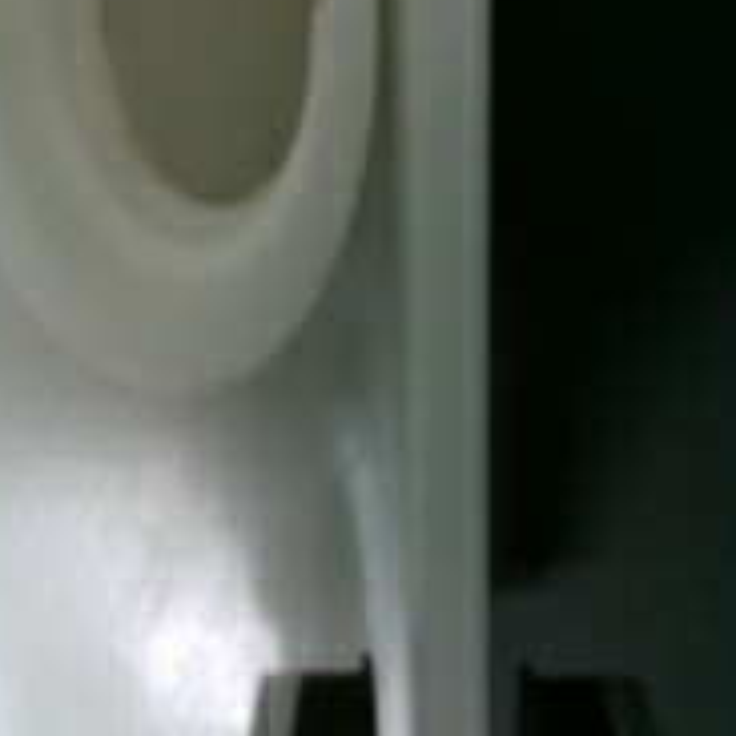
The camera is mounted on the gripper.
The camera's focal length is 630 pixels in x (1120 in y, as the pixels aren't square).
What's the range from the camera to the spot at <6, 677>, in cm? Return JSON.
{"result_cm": 13.6}

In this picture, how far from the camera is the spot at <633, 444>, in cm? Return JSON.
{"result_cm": 12.9}

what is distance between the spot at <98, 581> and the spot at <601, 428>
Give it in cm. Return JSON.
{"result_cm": 10.4}

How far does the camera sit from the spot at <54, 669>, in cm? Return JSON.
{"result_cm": 13.6}

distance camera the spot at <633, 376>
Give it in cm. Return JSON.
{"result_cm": 12.7}

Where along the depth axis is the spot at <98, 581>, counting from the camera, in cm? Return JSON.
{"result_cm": 13.3}

